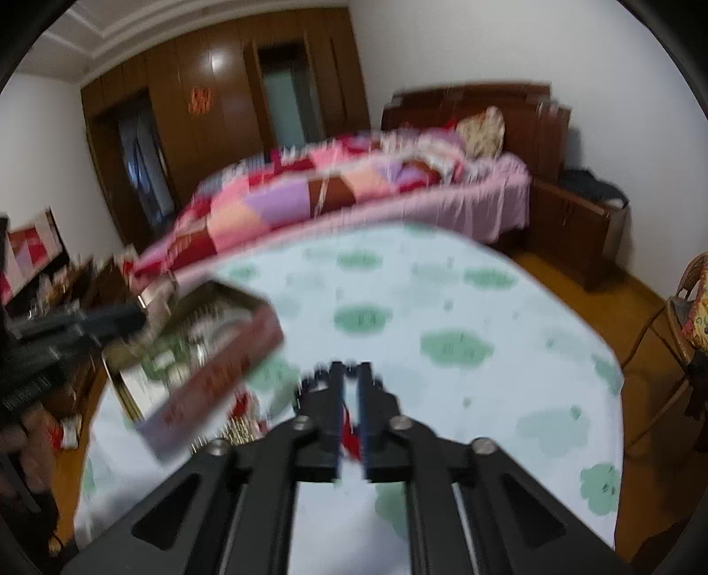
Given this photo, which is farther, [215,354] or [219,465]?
[215,354]

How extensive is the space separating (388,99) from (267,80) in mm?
1827

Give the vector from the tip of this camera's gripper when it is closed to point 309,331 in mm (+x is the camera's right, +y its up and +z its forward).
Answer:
(-41, 3, 168)

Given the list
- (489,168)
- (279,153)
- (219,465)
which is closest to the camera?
(219,465)

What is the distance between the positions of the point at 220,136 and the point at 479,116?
2.71 metres

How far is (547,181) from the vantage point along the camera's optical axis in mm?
1076

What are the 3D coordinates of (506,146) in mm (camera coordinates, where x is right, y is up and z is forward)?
(985, 955, 1243)

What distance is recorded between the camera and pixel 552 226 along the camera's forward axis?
109.6 centimetres

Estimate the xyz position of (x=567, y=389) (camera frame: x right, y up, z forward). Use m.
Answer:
(0.188, -0.075, 0.164)

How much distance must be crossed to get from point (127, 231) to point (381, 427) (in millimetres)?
3815

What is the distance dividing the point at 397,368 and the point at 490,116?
1745 mm

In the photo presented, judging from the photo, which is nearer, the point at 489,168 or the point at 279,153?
the point at 489,168

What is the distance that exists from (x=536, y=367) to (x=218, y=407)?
0.30 m

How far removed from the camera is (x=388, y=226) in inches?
17.77

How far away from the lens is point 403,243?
1.309 feet

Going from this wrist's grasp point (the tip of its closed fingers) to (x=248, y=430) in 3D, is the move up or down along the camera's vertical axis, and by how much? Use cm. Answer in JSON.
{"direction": "down", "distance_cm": 7.5}

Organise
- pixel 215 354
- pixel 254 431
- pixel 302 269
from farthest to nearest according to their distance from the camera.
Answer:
1. pixel 302 269
2. pixel 215 354
3. pixel 254 431

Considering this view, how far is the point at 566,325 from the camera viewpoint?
0.21 m

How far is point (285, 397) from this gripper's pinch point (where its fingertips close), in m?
0.13

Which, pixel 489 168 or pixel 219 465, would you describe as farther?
pixel 489 168

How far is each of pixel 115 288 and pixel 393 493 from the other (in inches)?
96.41

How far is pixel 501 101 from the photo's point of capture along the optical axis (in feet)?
3.79

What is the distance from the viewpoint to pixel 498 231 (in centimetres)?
119.0

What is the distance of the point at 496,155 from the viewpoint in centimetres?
122.0

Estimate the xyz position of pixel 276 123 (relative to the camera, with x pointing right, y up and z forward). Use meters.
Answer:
(-0.996, 2.570, 3.207)

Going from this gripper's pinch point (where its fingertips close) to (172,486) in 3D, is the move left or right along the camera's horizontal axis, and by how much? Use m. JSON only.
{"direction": "left", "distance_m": 0.045}

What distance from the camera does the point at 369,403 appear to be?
9.0cm
